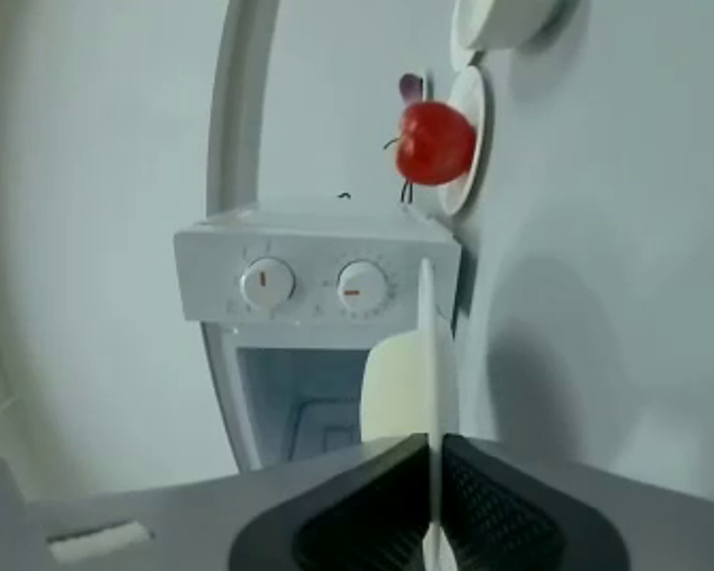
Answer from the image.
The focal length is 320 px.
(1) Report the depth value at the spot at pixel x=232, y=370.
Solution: Roughly 34.5cm from the viewpoint.
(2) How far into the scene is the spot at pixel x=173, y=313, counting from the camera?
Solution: 138.3cm or so.
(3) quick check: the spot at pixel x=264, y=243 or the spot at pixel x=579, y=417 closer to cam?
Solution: The closer one is the spot at pixel x=579, y=417.
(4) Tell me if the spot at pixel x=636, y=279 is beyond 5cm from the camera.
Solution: Yes
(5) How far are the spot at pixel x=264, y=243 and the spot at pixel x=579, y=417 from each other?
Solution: They're about 24.6cm apart.
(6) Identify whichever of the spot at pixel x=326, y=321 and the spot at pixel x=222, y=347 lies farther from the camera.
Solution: The spot at pixel x=222, y=347 is the farther one.
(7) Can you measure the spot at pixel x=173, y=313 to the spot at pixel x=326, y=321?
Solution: It comes to 134.3cm.
